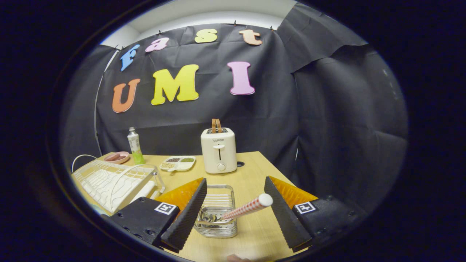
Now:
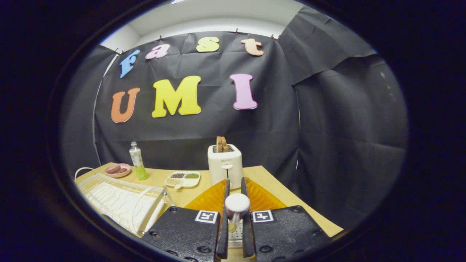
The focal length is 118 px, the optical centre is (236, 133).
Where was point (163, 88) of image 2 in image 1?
[162, 78]
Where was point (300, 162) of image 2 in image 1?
[300, 151]
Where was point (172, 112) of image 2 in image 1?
[170, 99]
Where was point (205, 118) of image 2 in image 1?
[203, 103]
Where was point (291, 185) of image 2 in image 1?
[291, 175]
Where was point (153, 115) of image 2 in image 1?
[153, 102]
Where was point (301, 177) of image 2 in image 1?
[300, 165]
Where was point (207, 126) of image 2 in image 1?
[204, 111]
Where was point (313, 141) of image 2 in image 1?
[313, 128]
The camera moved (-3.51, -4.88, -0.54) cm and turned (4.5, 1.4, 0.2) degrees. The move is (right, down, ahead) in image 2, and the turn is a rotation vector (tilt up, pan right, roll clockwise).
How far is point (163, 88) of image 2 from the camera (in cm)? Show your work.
In image 1: (162, 78)
Lens distortion: too large to triangulate
Depth by eye ≈ 65.9 cm
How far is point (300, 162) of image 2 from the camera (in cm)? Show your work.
In image 1: (300, 151)
Lens distortion: too large to triangulate
Depth by eye ≈ 76.5 cm
